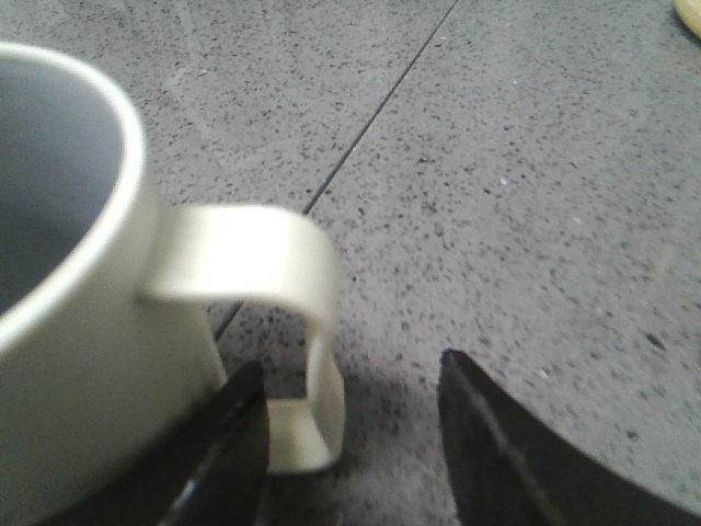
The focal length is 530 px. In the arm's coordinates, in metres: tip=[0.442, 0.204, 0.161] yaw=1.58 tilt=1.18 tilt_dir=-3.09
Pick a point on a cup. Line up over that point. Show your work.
Cup: pixel (111, 271)
Where the gripper would land: (368, 446)
Gap right in the picture ≈ -0.018 m
Gap up in the picture ≈ -0.024 m (as if seen from straight overhead; perspective puts the point's pixel above the landing spot)
Picture right, in the arm's axes = (cos(yaw), sin(yaw)) = (cos(1.58), sin(1.58)) = (-0.009, 1.000)
Picture up, in the arm's axes = (-sin(yaw), cos(yaw)) = (-1.000, -0.009)
Move = gap right × picture right + gap up × picture up = -0.018 × (-0.009, 1.000) + (-0.024) × (-1.000, -0.009) = (0.024, -0.018) m
Goal = tip + move = (0.442, 0.204) + (0.024, -0.018) = (0.466, 0.186) m
Distance to move = √(0.024² + (-0.018)²) = 0.030 m
Lined up before moving (within 0.02 m)? 0.030 ≥ 0.02, so no
